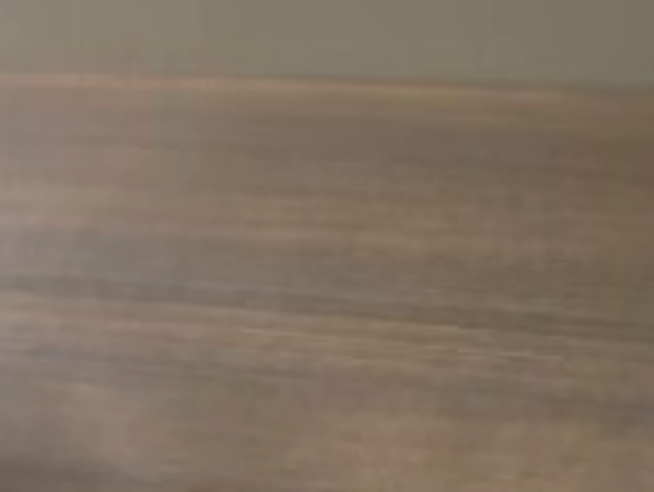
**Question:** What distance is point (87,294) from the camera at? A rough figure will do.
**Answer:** About 48 cm

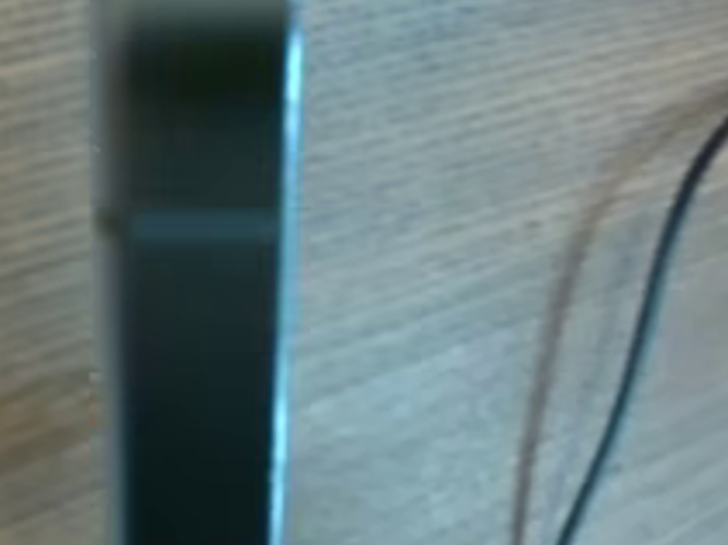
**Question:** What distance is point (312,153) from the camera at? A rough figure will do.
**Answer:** About 20 cm

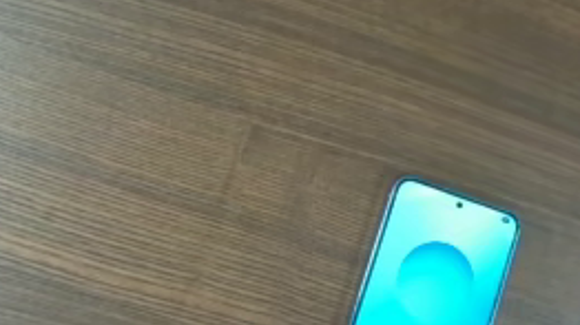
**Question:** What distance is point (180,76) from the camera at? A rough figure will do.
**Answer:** About 35 cm

